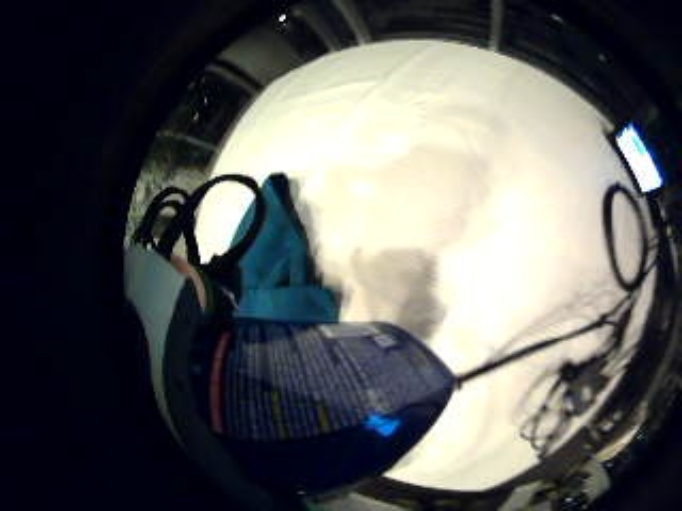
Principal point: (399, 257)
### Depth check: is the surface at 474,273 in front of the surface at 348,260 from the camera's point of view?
yes

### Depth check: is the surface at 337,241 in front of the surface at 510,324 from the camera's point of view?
no

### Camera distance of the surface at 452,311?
155 millimetres

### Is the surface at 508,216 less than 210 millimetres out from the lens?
yes

